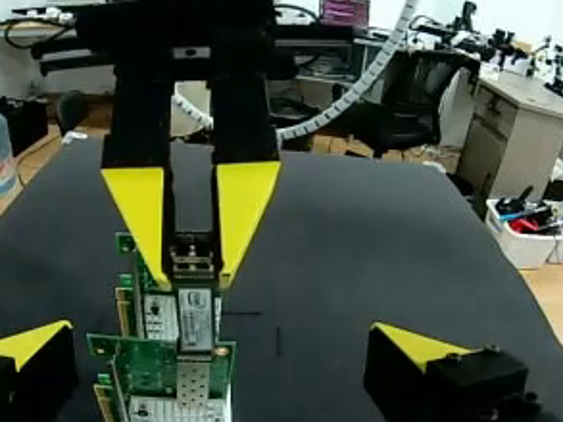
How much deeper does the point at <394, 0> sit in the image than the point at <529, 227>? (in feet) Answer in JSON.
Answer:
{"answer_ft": 3.1}
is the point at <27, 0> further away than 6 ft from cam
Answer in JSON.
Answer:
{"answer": true}
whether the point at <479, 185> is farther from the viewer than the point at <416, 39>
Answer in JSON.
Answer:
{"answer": false}
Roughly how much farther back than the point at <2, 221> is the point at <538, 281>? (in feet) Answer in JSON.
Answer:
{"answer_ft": 4.1}
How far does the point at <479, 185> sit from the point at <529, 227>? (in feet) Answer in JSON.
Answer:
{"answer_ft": 1.2}
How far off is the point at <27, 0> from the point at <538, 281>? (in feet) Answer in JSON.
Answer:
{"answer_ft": 12.5}
